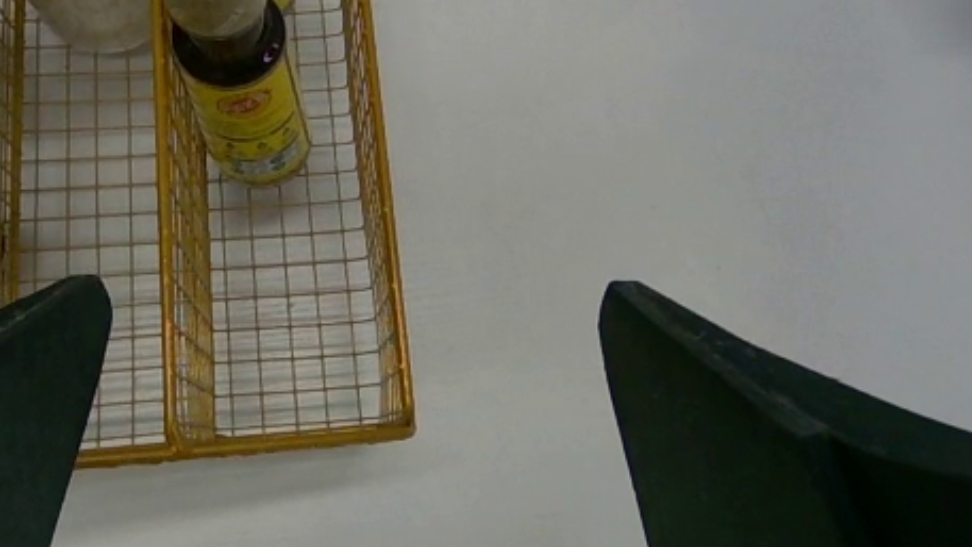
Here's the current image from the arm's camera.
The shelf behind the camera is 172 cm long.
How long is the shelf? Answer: 172 cm
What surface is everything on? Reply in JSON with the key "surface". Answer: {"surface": "plain white surface"}
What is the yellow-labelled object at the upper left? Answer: A bottle
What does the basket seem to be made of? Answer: Metal wire
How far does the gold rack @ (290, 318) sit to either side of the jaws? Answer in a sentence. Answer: The left-right offset of the gold rack @ (290, 318) with respect to the end effector is 3.8cm left.
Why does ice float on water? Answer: Ice floats because it is less dense than liquid water.
